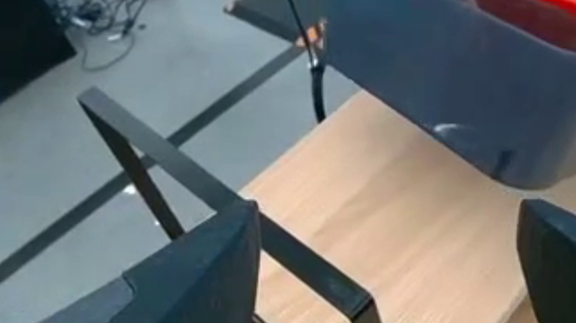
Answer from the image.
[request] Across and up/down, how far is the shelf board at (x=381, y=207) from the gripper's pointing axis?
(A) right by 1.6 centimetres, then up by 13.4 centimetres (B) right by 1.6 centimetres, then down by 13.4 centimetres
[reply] B
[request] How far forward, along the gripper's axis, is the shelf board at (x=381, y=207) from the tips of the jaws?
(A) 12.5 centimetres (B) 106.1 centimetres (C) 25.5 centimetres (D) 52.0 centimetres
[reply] C
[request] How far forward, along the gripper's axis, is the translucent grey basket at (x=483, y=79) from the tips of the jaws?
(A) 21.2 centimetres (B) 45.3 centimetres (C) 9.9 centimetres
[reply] A
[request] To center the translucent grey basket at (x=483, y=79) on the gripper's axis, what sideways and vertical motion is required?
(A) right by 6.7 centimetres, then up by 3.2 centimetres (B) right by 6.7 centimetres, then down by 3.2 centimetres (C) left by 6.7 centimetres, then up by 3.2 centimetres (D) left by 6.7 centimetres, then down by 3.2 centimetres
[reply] B
